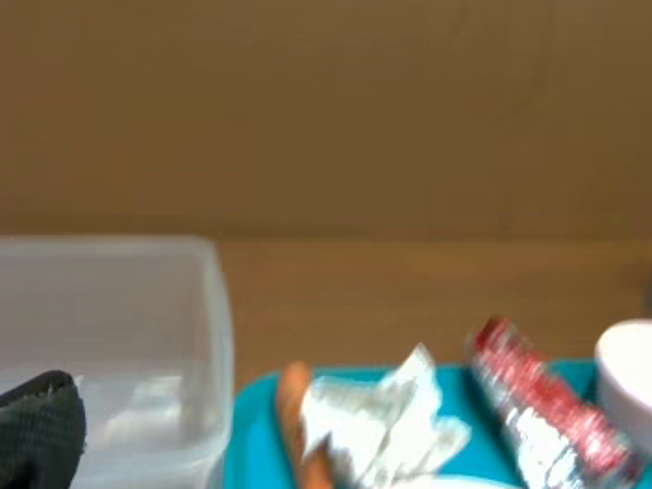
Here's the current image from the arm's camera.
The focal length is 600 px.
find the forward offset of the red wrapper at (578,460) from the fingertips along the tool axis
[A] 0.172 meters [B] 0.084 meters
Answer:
A
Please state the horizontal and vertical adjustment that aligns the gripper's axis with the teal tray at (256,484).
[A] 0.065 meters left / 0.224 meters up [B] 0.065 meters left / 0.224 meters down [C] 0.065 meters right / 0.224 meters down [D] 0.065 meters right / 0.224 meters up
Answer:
B
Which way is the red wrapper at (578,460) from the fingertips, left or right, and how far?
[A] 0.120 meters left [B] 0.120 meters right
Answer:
B
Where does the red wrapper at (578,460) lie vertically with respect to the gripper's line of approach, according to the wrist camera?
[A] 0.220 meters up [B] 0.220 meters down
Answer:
B
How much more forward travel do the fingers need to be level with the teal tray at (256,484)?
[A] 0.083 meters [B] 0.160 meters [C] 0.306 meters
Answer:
B
